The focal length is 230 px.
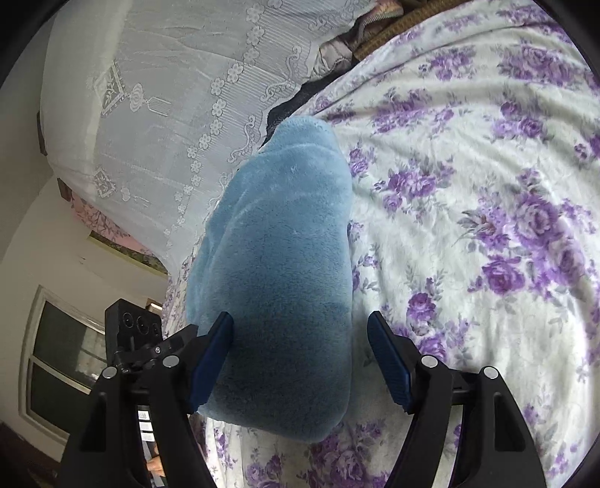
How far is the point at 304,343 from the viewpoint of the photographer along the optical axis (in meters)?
0.105

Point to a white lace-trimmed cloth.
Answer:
[169,94]

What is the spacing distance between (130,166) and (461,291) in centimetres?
92.9

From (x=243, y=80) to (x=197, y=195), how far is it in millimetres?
440

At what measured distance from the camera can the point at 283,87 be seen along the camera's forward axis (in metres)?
0.425

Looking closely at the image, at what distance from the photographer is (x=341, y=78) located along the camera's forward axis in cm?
24.5

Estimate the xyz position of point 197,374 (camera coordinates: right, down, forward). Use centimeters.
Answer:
(-3.8, 4.3, 7.0)

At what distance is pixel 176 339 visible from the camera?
14.9 centimetres

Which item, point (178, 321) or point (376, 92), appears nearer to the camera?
point (376, 92)

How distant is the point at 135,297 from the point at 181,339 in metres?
1.670

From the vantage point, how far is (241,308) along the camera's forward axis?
0.118 meters

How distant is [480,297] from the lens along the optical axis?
0.077m

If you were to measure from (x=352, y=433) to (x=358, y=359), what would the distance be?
1.71 inches

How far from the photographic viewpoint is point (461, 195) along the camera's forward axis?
4.12 inches

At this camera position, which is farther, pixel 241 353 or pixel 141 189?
pixel 141 189

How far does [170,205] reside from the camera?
76.9 centimetres

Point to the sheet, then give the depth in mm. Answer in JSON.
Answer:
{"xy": [488, 225], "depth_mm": 86}

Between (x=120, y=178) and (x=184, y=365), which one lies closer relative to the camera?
(x=184, y=365)

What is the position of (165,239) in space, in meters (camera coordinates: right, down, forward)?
(-0.596, -0.069, 0.887)
